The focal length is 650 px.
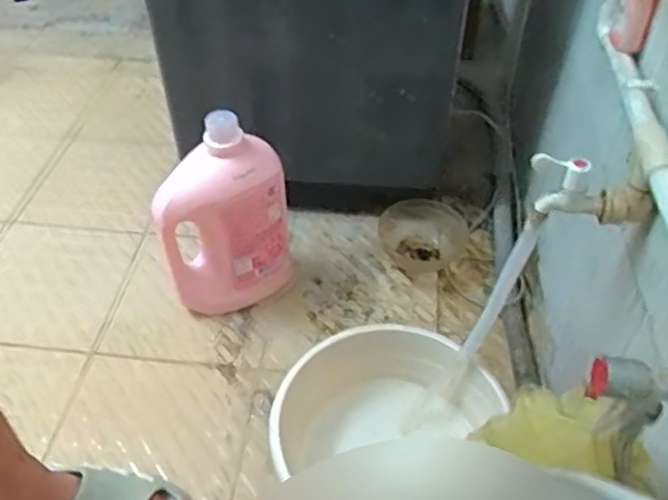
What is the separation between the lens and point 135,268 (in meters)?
1.29

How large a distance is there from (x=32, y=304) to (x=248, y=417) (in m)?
0.50

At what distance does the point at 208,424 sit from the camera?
1.09 metres

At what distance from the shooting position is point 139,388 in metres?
1.15

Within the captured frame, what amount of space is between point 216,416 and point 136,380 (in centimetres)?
17.0

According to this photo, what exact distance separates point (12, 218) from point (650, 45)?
129.1 centimetres

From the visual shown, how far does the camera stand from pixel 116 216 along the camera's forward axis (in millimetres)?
1425

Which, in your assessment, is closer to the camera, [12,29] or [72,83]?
[72,83]

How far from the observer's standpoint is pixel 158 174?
5.066 ft

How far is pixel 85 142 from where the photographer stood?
165.2 cm

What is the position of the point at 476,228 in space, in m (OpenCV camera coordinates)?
(0.291, -0.043, 1.335)

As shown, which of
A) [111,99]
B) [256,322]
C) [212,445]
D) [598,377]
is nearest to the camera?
[598,377]

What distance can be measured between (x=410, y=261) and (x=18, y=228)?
848 millimetres

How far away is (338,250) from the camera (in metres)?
1.33

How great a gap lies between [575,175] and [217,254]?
65.6 cm

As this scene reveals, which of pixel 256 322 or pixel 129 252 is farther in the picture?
pixel 129 252

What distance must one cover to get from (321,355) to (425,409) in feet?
0.66

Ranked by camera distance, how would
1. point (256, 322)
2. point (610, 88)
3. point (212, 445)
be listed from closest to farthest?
point (610, 88), point (212, 445), point (256, 322)

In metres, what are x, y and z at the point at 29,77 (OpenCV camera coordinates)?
(-0.857, -0.487, 1.842)

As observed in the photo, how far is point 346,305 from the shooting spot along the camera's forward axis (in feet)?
4.07

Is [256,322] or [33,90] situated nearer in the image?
[256,322]

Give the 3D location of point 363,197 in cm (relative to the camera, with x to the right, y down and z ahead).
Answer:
(6.1, -10.8, 135.6)

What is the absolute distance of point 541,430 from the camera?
1.854 ft
